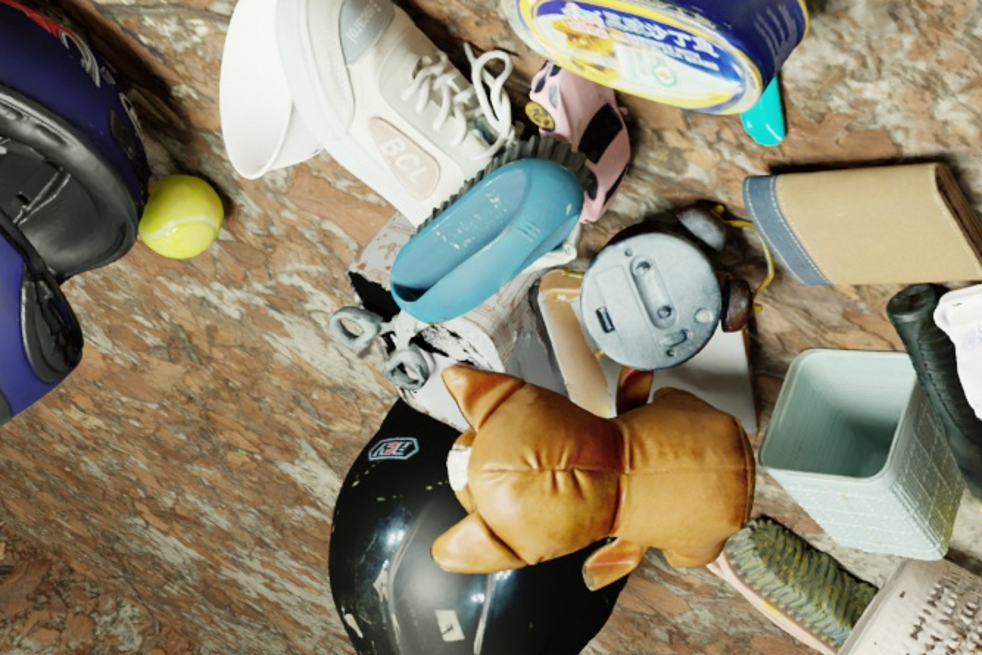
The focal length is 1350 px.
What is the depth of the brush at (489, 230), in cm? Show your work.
Edge pixels: (403, 312), (580, 155)
Physical span across the line of sight ≈ 12.7 cm
Apparent span = √((580 - 403)² + (312 - 155)²) = 237 px
Depth = focal length · physical span / apparent span = 1350 · 12.7 / 237 = 72.3 cm
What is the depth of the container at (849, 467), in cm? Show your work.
Edge pixels: (865, 351), (865, 552)
Physical span across the line of sight ≈ 12.7 cm
Apparent span = 552 - 351 = 201 px
Depth = focal length · physical span / apparent span = 1350 · 12.7 / 201 = 85.3 cm
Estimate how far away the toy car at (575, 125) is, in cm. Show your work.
Edge pixels: (545, 62), (612, 197)
Physical span across the line of sight ≈ 8.4 cm
Apparent span = √((612 - 545)² + (197 - 62)²) = 151 px
Depth = focal length · physical span / apparent span = 1350 · 8.4 / 151 = 75.1 cm
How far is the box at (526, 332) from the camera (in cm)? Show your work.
Edge pixels: (329, 318), (759, 423)
Physical span across the line of sight ≈ 30.2 cm
Apparent span = √((759 - 329)² + (423 - 318)²) = 443 px
Depth = focal length · physical span / apparent span = 1350 · 30.2 / 443 = 92.0 cm
